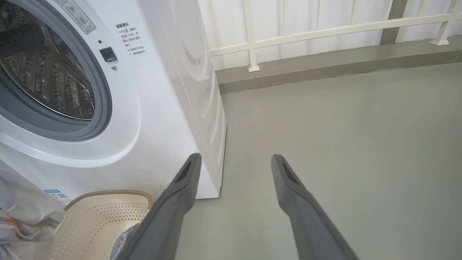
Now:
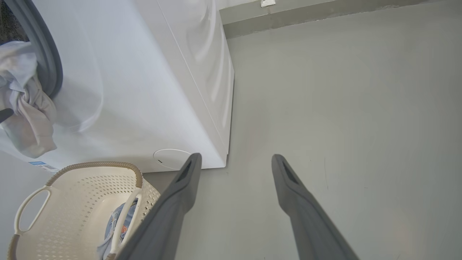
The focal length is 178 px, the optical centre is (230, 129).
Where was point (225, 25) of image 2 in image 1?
[220, 84]
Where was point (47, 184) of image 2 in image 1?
[64, 208]
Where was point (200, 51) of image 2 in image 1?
[204, 109]
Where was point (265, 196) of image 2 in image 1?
[250, 221]
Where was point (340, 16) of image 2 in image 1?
[309, 81]
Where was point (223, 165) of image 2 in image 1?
[217, 195]
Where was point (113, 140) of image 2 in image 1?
[131, 171]
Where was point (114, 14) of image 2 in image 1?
[163, 93]
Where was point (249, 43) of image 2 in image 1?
[240, 99]
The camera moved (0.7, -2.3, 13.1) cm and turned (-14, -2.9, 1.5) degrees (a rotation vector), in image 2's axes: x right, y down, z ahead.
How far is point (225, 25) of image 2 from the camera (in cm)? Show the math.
Same point in image 1: (220, 84)
Lens distortion: small
Corrected for the turn = (220, 84) rotated by (14, 2.9, -1.5) degrees = (227, 34)
Parallax in y = 34 - 25 = 9 px, too small to triangulate
Depth ~ 82.8 cm
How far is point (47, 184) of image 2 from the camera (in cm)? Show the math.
Same point in image 1: (64, 208)
Lens distortion: too large to triangulate
Depth ~ 40.2 cm
